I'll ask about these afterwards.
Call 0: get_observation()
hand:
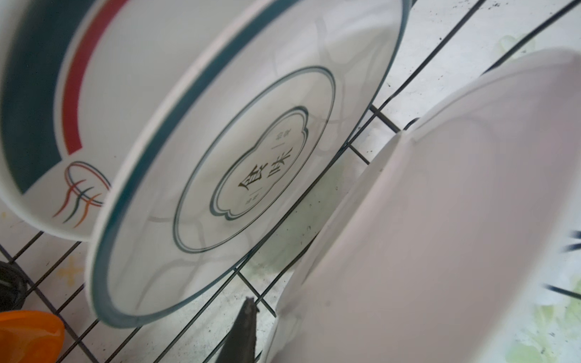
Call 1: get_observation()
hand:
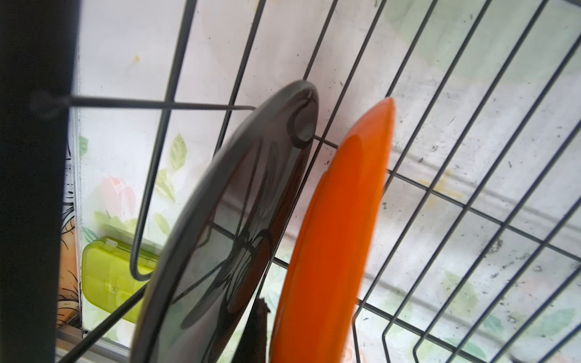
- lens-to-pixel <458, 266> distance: 0.196 m.
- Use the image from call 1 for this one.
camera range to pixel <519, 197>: 0.175 m.
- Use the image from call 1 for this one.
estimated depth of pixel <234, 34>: 0.175 m.
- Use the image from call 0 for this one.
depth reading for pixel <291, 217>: 0.215 m.
